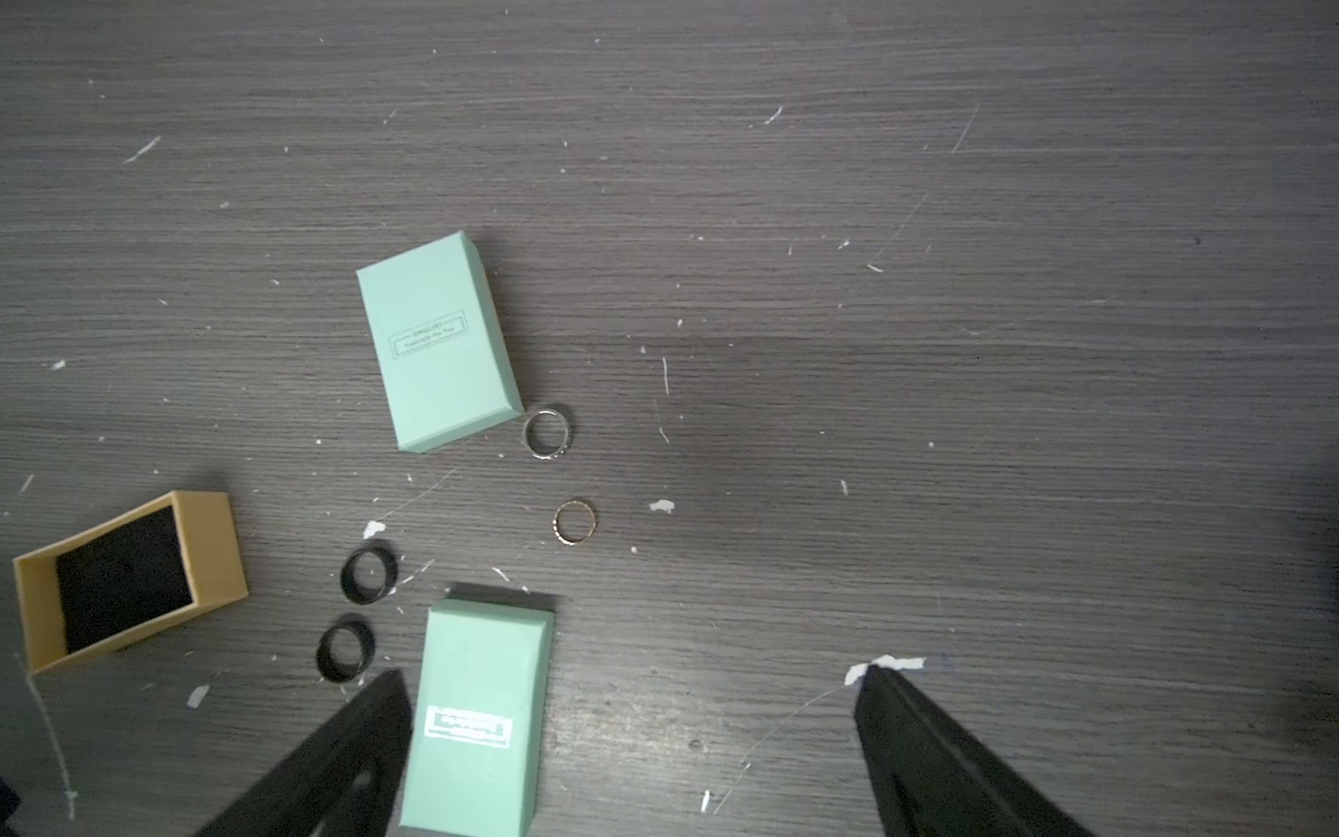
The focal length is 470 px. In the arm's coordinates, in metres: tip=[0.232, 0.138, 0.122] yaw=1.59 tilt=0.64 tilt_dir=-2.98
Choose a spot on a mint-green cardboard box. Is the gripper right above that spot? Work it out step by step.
Mint-green cardboard box: at (443, 361)
Where the gripper would land: (678, 592)
Error right in the image ≈ -0.098 m
Error up in the image ≈ 0.090 m
Image right, in the arm's axes = (cos(yaw), sin(yaw)) = (cos(1.59), sin(1.59)) = (-0.019, 1.000)
Image up, in the arm's axes = (-sin(yaw), cos(yaw)) = (-1.000, -0.019)
Move = error right × image right + error up × image up = -0.098 × (-0.019, 1.000) + 0.090 × (-1.000, -0.019) = (-0.088, -0.100) m
New position = tip + move = (0.232, 0.138) + (-0.088, -0.100) = (0.144, 0.038) m
Distance to move = √((-0.088)² + (-0.100)²) = 0.133 m
Lined up (within 0.02 m)? 0.133 ≥ 0.02, so no
